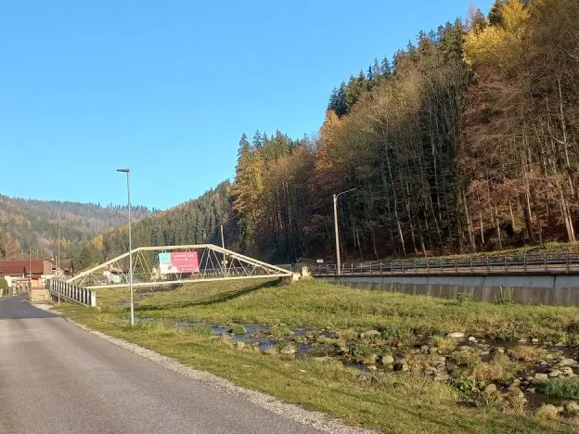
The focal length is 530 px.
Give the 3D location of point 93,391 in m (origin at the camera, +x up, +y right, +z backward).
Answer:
(-3.93, -4.40, -12.26)

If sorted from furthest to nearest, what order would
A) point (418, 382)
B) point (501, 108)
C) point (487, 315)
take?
point (501, 108), point (487, 315), point (418, 382)

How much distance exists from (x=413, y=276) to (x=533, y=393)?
85.3 ft

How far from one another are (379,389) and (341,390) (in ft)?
3.58

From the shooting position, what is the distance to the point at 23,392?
12704mm

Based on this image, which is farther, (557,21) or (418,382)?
(557,21)

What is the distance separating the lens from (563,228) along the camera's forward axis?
42.1 m

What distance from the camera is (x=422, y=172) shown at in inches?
2120

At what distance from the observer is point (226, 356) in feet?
57.4

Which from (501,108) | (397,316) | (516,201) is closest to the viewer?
(397,316)

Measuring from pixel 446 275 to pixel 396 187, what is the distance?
2397 centimetres

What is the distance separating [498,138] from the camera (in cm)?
4049

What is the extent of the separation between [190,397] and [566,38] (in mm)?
34119

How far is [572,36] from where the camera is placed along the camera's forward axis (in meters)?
33.0

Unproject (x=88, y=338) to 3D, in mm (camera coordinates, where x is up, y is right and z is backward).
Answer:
(-5465, -8992, -24421)

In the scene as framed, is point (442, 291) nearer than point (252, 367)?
No

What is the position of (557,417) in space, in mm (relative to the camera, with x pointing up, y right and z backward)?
(-3923, 5234, -10311)

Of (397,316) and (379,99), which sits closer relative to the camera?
(397,316)

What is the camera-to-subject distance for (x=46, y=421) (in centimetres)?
992

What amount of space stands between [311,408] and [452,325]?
56.3ft

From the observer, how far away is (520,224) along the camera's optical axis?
156 ft

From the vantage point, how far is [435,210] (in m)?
57.3

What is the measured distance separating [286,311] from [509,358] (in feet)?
82.0
